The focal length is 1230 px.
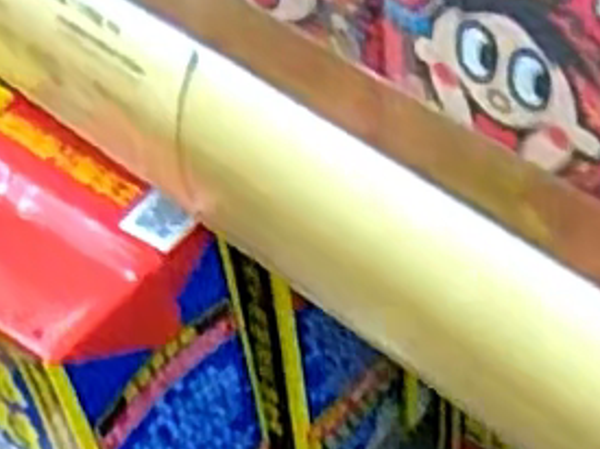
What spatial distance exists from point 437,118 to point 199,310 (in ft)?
0.485

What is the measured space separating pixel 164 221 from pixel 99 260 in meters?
0.019

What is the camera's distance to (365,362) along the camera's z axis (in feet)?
1.310

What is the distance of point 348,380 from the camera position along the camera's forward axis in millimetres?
395

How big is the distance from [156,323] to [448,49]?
5.94 inches

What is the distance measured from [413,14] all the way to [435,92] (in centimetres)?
1.3

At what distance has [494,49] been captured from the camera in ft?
0.557

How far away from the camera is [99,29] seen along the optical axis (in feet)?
0.760

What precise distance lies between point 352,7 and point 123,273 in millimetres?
124

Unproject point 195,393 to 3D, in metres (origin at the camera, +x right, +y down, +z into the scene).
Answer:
(-0.029, 0.047, 0.342)

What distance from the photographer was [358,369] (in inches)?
15.64

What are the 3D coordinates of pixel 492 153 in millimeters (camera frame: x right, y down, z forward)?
(29, -10, 182)

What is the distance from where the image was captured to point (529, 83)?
0.168 meters

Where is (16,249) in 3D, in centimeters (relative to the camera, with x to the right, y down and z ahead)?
(-6.8, 0.6, 30.2)

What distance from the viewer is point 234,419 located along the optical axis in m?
0.362

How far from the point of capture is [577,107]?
16.4 centimetres

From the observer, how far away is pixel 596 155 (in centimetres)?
16.8
